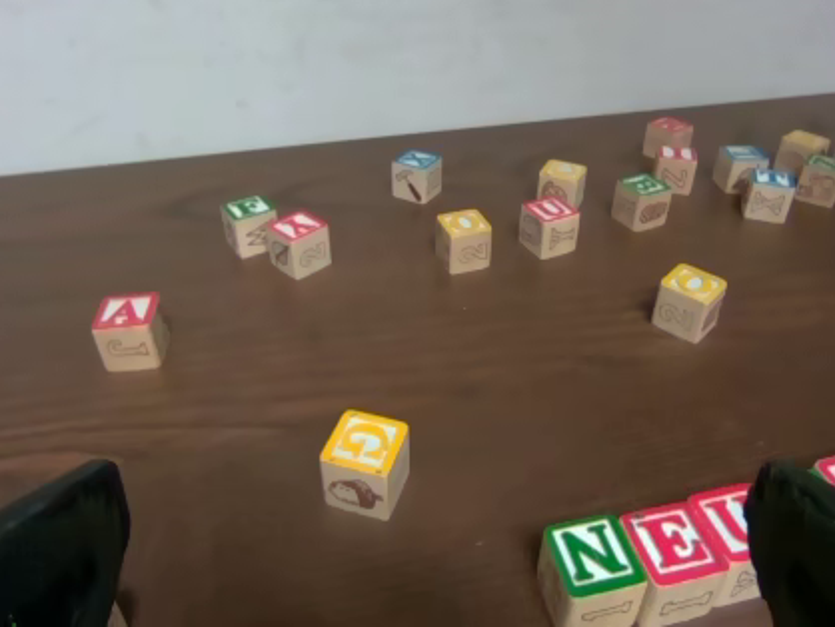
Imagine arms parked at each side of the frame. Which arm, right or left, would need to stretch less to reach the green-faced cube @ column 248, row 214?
left
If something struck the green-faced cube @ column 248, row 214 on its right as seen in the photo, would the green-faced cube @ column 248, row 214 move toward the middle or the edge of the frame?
the edge
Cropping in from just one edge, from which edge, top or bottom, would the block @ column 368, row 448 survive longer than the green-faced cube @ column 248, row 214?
top
